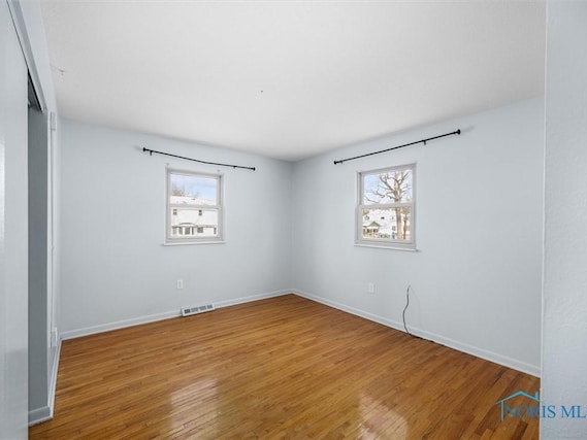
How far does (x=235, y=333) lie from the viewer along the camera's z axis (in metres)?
3.13

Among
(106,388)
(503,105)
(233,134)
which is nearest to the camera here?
(106,388)

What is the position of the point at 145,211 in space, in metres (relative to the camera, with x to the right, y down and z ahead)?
(-1.91, -0.11, 3.41)

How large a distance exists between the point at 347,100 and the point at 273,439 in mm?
2664

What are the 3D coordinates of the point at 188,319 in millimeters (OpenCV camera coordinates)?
(-1391, 1316, 3500)

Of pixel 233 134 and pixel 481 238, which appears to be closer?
pixel 481 238

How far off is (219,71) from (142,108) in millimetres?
1139

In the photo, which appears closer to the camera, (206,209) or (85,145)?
(85,145)

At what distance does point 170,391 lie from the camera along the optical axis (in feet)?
6.63

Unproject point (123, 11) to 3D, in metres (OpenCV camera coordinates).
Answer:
(-0.94, -1.14, 1.44)

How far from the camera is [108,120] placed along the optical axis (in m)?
2.91

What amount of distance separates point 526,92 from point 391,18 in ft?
5.54

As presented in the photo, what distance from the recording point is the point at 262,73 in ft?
6.75

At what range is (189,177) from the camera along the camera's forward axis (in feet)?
12.7

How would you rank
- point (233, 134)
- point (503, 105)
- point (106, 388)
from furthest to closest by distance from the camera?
point (233, 134) → point (503, 105) → point (106, 388)

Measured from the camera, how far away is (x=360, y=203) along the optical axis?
3997 millimetres

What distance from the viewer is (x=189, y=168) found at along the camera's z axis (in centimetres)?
380

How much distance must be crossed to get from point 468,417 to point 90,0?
3383 millimetres

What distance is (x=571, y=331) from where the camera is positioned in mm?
627

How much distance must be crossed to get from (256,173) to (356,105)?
2.27 meters

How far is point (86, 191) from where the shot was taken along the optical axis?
2.98 meters

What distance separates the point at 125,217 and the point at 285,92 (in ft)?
8.04

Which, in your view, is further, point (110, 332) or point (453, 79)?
point (110, 332)
